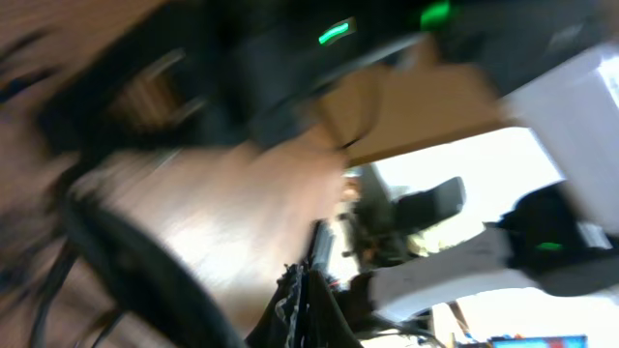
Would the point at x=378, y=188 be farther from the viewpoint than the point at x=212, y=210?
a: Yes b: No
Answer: a: Yes
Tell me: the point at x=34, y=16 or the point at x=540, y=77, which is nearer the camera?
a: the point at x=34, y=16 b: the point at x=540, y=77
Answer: b: the point at x=540, y=77
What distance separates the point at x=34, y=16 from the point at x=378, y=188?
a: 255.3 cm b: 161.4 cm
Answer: a: 255.3 cm
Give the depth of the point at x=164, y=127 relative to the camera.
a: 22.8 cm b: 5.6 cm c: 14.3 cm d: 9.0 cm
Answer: c: 14.3 cm
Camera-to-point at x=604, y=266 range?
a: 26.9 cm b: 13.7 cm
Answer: a: 26.9 cm
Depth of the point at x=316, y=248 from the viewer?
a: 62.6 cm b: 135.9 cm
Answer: a: 62.6 cm
